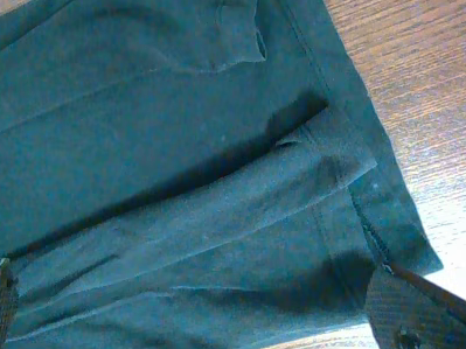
What's the sideways correction so the jaws line up with the dark cloth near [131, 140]?
left: 43 mm
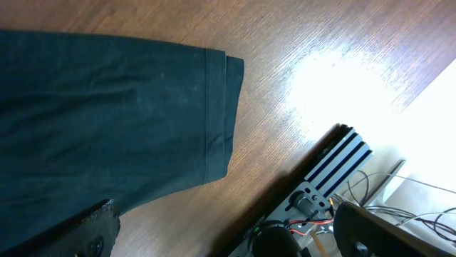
What's the sideways correction so the jaws line up with the dark cloth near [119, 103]?
left: 131 mm
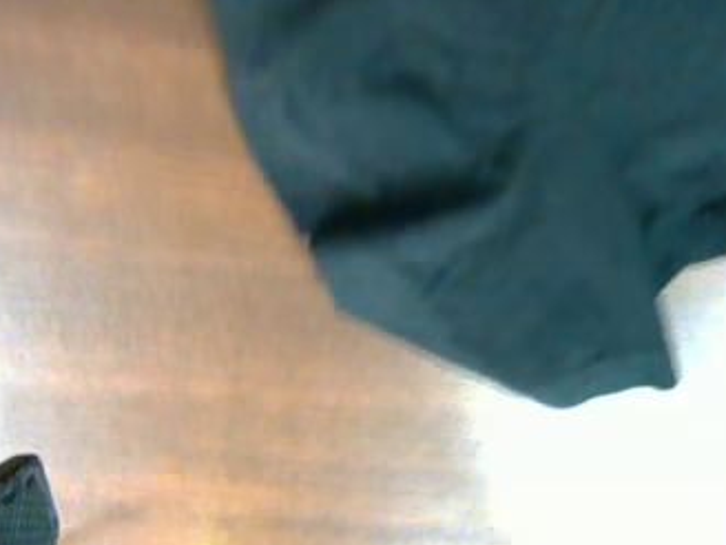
What's the sideways correction so the jaws line up with the dark cloth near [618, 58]?
right: 97 mm
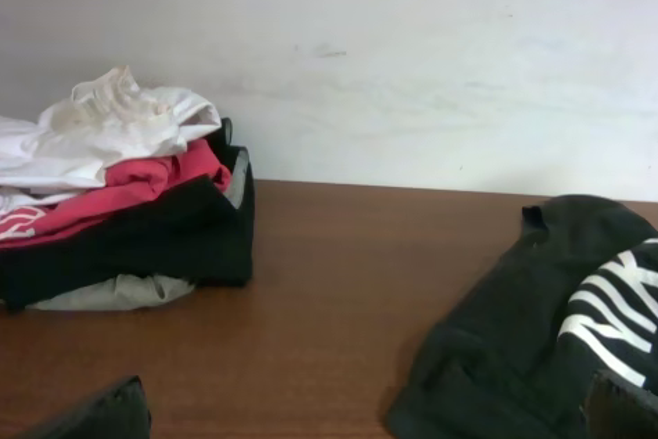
What's the sideways correction so the jaws line up with the dark cloth near [179, 237]?
left: 168 mm
